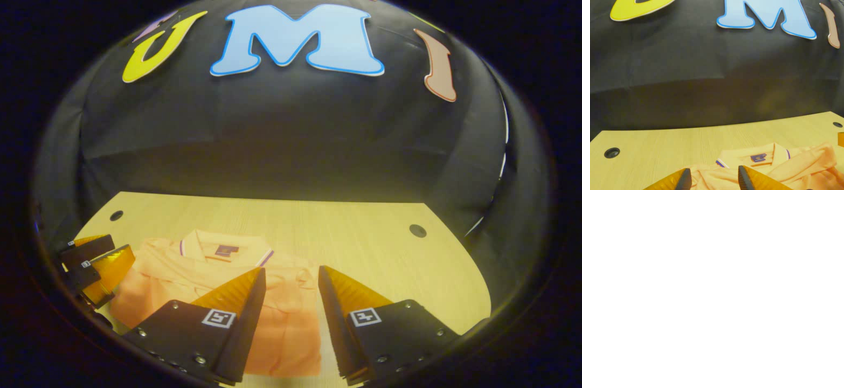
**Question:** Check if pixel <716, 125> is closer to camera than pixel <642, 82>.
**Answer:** No

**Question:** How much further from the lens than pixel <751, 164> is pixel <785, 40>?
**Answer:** About 0.141 m

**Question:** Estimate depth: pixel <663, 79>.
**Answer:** About 0.374 m

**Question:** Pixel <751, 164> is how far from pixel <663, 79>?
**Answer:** About 0.354 m

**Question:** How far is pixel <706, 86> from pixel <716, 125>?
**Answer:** About 0.153 m

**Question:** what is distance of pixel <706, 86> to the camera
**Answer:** About 0.396 m

